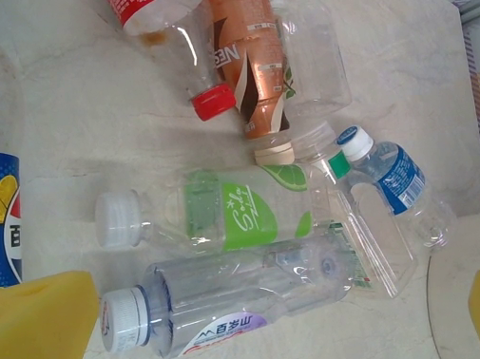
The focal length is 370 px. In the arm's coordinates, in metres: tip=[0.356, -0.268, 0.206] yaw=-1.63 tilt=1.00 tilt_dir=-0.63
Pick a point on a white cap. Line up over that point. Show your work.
White cap: at (121, 320)
Spot straight below the gripper: (87, 282)
Error right in the image ≈ 0.009 m
Error up in the image ≈ -0.018 m
Image right, in the arm's axes = (cos(yaw), sin(yaw)) = (cos(-1.63), sin(-1.63)) = (-0.059, -0.998)
Image up, in the arm's axes = (-sin(yaw), cos(yaw)) = (0.998, -0.059)
Move = error right × image right + error up × image up = 0.009 × (-0.059, -0.998) + (-0.018) × (0.998, -0.059) = (-0.018, -0.008) m
Target = tip + move = (0.356, -0.268) + (-0.018, -0.008) = (0.338, -0.276) m
Length of the move = √((-0.018)² + (-0.008)²) = 0.01970 m
Already lined up (within 0.02 m)? 0.01970 < 0.02, so yes
